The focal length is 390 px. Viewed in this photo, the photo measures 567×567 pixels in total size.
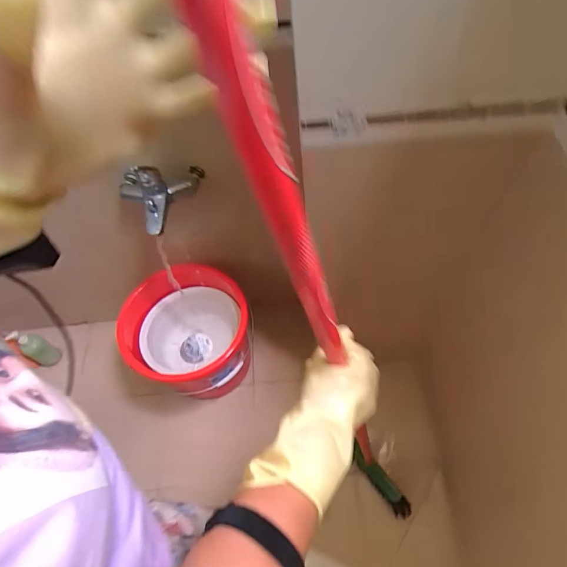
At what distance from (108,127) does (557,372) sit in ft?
2.65

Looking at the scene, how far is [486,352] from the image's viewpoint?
0.75 m

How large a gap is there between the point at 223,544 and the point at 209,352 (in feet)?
3.06

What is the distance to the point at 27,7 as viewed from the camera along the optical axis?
0.535 ft

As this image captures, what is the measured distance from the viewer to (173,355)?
1.21 m

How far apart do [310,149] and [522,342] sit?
1.740 ft

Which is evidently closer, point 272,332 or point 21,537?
point 21,537

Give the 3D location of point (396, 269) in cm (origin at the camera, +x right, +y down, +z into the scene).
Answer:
(19.9, -2.3, 66.7)

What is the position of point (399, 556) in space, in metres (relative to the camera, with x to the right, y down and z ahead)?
(0.329, 0.770, 1.004)

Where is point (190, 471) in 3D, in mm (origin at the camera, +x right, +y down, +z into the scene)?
(-296, 602, 1205)

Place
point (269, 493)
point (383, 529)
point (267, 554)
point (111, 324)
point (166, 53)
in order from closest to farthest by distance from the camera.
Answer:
point (166, 53)
point (267, 554)
point (269, 493)
point (383, 529)
point (111, 324)

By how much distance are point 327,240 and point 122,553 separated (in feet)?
1.63

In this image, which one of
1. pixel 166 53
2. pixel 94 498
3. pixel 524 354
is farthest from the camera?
pixel 524 354

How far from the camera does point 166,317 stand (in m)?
1.20

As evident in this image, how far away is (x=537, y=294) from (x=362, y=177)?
37.1cm

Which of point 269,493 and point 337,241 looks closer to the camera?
point 269,493

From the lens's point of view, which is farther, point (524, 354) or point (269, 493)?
point (524, 354)

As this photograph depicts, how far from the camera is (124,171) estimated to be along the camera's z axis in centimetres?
90.2

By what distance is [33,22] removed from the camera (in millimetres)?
169

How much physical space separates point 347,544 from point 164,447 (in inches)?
25.53

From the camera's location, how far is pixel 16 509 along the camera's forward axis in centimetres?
17.3

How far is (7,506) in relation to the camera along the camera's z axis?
172 mm

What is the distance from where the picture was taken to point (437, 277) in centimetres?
66.3
